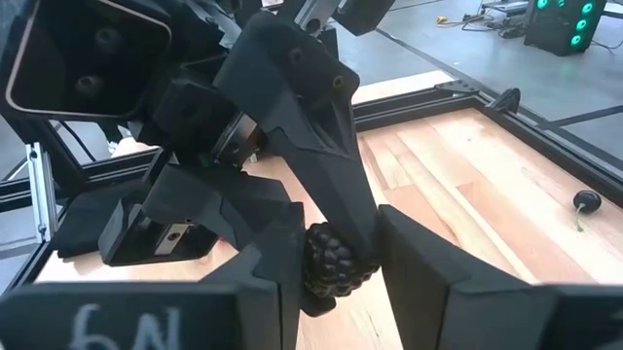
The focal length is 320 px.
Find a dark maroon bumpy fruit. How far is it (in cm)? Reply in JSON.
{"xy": [332, 262], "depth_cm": 9.6}
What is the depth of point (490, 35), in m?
3.343
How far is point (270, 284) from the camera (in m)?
0.062
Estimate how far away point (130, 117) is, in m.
0.134
